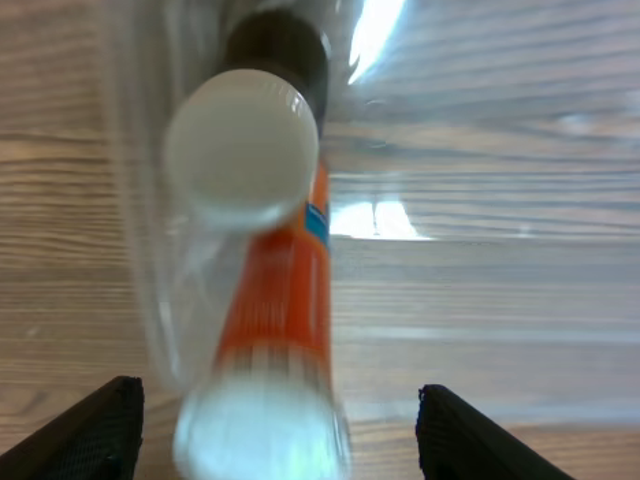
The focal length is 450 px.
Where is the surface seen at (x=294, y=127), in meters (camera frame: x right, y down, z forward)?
(-0.005, -0.021, 0.082)

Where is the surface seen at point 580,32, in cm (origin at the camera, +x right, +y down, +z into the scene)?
(10.3, -8.3, 18.6)

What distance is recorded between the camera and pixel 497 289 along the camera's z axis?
242mm

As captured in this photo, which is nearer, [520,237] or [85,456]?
[85,456]

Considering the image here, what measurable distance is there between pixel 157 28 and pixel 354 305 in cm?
16.3

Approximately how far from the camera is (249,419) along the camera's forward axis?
78 mm

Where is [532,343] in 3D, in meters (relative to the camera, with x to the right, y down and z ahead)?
(0.119, 0.058, 0.260)

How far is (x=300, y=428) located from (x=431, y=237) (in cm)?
16.1

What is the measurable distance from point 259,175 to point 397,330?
7.37 inches

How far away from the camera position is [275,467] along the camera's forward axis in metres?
0.078

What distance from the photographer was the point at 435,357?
262 millimetres

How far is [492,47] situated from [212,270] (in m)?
0.162

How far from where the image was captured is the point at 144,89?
0.186m

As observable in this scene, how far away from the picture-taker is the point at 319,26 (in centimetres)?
17.9

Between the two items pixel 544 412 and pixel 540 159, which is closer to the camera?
pixel 540 159

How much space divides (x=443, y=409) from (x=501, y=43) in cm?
15.9

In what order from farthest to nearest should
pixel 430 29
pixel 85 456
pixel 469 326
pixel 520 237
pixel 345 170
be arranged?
pixel 469 326 → pixel 520 237 → pixel 345 170 → pixel 430 29 → pixel 85 456

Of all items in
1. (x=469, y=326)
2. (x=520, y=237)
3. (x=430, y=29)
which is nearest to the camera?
(x=430, y=29)

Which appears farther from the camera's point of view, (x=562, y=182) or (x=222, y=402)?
(x=562, y=182)

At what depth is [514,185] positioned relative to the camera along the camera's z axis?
21.5cm

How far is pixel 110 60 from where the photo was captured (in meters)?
0.180

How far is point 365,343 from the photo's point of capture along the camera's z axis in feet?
0.838

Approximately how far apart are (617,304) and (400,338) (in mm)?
115
